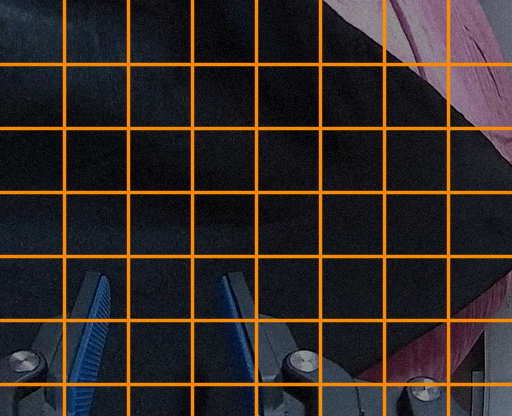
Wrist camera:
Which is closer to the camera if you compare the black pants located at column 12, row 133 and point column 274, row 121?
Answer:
The black pants located at column 12, row 133
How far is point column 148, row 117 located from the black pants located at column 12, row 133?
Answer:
About 5.3 cm
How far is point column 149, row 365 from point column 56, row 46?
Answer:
About 12.4 cm
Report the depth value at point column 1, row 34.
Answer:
About 11.8 cm
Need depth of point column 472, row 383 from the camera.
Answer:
About 172.0 cm
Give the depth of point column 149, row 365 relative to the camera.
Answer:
About 13.8 cm
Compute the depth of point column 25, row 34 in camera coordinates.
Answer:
About 12.4 cm
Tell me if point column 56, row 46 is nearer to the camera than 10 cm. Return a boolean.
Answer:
False
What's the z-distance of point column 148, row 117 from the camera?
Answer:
About 15.3 cm
